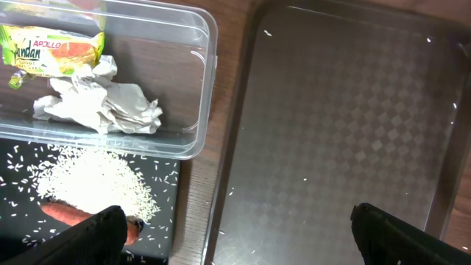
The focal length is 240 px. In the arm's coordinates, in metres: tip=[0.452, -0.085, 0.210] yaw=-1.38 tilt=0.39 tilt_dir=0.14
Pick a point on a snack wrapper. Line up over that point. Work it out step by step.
Snack wrapper: at (48, 51)
Where the gripper would land: (232, 148)
Gap right in the picture ≈ -0.218 m
Gap up in the picture ≈ 0.114 m
Picture right, in the arm's axes = (cos(yaw), sin(yaw)) = (cos(-1.38), sin(-1.38)) = (0.190, -0.982)
Picture up, in the arm's axes = (-sin(yaw), cos(yaw)) = (0.982, 0.190)
Move = gap right · picture right + gap up · picture up = -0.218 · (0.190, -0.982) + 0.114 · (0.982, 0.190) = (0.071, 0.236) m
Target = tip + move = (0.452, -0.085) + (0.071, 0.236) = (0.523, 0.151) m
Length of the move = √(0.071² + 0.236²) = 0.246 m
Lined up before moving (within 0.02 m)? 0.246 ≥ 0.02, so no
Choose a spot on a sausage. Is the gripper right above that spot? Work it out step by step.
Sausage: at (68, 214)
Where the gripper would land: (232, 148)
Gap right in the picture ≈ -0.214 m
Gap up in the picture ≈ -0.089 m
Picture right, in the arm's axes = (cos(yaw), sin(yaw)) = (cos(-1.38), sin(-1.38)) = (0.190, -0.982)
Picture up, in the arm's axes = (-sin(yaw), cos(yaw)) = (0.982, 0.190)
Move = gap right · picture right + gap up · picture up = -0.214 · (0.190, -0.982) + (-0.089) · (0.982, 0.190) = (-0.128, 0.193) m
Target = tip + move = (0.452, -0.085) + (-0.128, 0.193) = (0.324, 0.108) m
Length of the move = √((-0.128)² + 0.193²) = 0.232 m
Lined up (within 0.02 m)? 0.232 ≥ 0.02, so no
